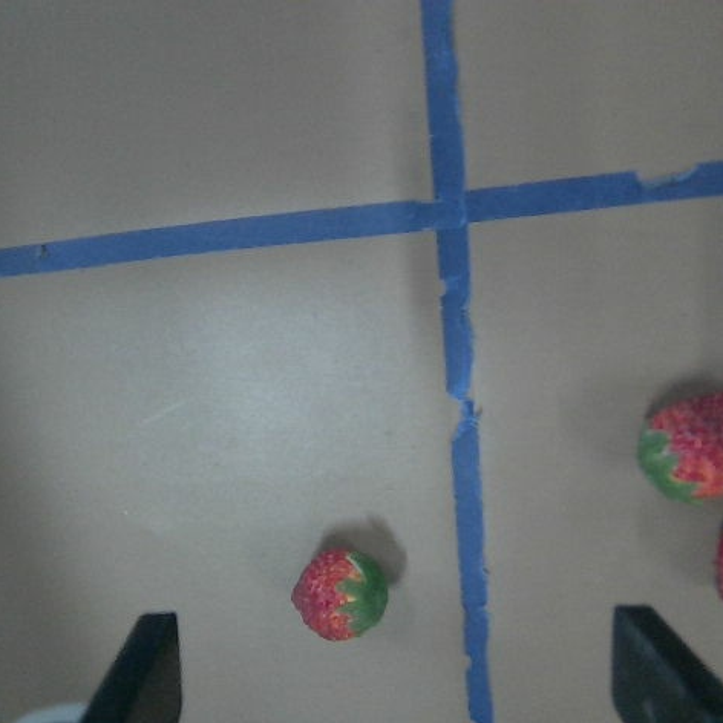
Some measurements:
gripper axis vs the strawberry at x=340, y=590: inside 0.6 inches? Return a boolean.
false
How far forward must the end effector still travel before its fingertips draw level with the strawberry at x=340, y=590?
3.2 inches
